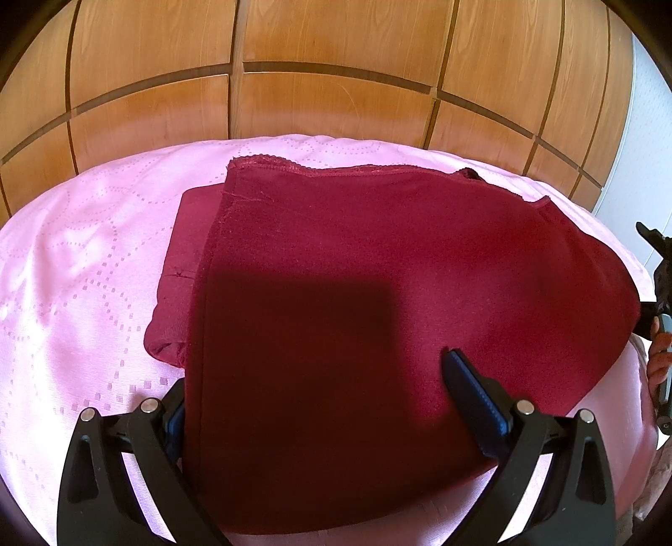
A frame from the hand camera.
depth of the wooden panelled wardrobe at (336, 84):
38.4 centimeters
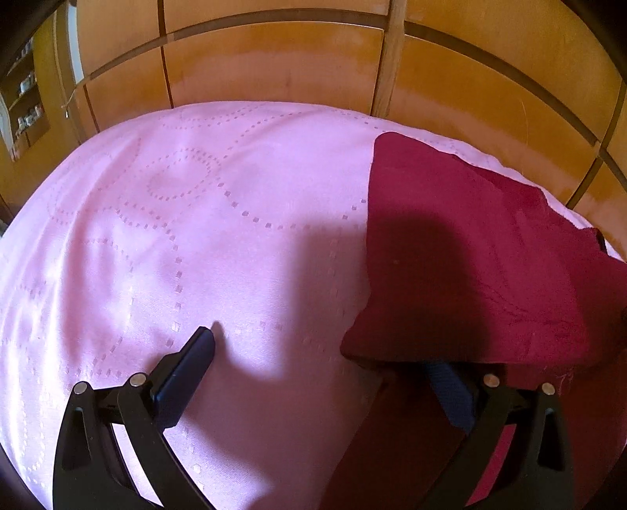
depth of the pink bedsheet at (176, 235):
15.0 centimeters
